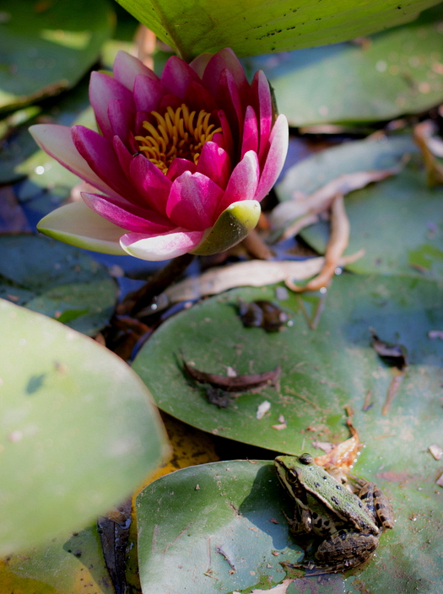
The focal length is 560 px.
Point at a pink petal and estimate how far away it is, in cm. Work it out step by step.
Location: (67, 153)
Edge pixels: (36, 124), (116, 197)
Size in the image = √((116 - 36)² + (197 - 124)²) = 108 px
True size ≈ 5.1 cm
Distance = focal length · true size / size in the image = 560 · 5.1 / 108 = 26.4 cm
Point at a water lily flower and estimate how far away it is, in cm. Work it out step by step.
Location: (170, 158)
Edge pixels: (38, 226), (271, 107)
Size in the image = √((271 - 38)² + (226 - 107)²) = 262 px
True size ≈ 11.7 cm
Distance = focal length · true size / size in the image = 560 · 11.7 / 262 = 25.0 cm
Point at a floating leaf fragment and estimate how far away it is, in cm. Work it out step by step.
Location: (243, 278)
Edge pixels: (159, 296), (361, 254)
Size in the image = √((361 - 159)² + (296 - 254)²) = 206 px
True size ≈ 12.4 cm
Distance = focal length · true size / size in the image = 560 · 12.4 / 206 = 33.7 cm
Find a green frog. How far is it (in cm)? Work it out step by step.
Location: (333, 513)
Edge pixels: (282, 456), (370, 553)
Size in the image = √((370 - 282)² + (553 - 456)²) = 131 px
True size ≈ 5.8 cm
Distance = focal length · true size / size in the image = 560 · 5.8 / 131 = 24.8 cm
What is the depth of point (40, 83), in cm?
39.1
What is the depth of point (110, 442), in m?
0.194
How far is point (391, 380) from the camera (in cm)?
28.8
